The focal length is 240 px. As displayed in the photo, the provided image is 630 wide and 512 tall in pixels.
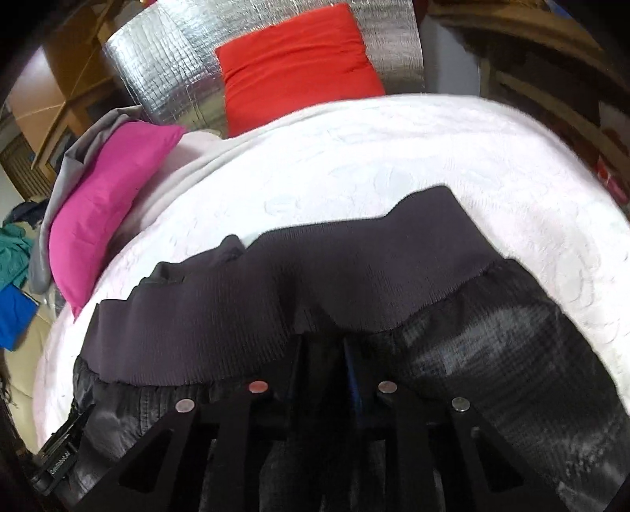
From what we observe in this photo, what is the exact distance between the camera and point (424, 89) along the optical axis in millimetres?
550

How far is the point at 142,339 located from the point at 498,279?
0.21 metres

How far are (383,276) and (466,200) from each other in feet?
0.43

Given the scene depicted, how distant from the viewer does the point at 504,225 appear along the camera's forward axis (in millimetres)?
156

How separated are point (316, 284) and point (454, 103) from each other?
1.481ft

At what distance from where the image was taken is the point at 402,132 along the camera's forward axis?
0.27 metres

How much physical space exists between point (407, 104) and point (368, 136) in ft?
0.52

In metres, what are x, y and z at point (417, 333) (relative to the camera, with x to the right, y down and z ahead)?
(0.045, 0.026, 0.102)

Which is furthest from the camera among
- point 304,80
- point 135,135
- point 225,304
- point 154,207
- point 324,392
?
point 304,80

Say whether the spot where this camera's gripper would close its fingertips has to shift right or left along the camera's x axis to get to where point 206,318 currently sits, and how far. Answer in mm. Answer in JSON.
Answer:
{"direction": "left", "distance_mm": 62}

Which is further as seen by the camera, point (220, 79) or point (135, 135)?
point (220, 79)

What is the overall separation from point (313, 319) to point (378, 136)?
26.9 cm

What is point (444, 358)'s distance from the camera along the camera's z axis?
9.1cm

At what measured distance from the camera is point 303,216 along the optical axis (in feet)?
0.71

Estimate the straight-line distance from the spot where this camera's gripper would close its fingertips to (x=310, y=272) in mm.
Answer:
41

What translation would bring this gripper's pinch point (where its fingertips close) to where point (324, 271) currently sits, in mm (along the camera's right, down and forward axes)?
(2, -40, 8)

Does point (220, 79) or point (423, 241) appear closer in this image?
point (423, 241)

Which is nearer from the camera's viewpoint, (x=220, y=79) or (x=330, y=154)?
(x=330, y=154)

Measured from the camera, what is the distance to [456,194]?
18.6 centimetres

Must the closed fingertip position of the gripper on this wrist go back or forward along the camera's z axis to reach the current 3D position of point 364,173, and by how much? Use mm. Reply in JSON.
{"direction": "forward", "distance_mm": 103}

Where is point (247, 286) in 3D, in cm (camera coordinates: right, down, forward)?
(-4.0, 0.5, 13.0)

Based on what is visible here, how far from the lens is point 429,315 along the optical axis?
104 mm

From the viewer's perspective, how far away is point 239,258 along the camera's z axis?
0.507 ft

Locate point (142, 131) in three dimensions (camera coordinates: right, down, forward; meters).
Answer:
(-0.305, -0.252, 0.276)

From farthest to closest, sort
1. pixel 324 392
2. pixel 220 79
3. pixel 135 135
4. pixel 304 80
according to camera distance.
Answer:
pixel 220 79 > pixel 304 80 > pixel 135 135 > pixel 324 392

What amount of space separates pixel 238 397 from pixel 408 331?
0.257 ft

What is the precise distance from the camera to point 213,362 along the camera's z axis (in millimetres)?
108
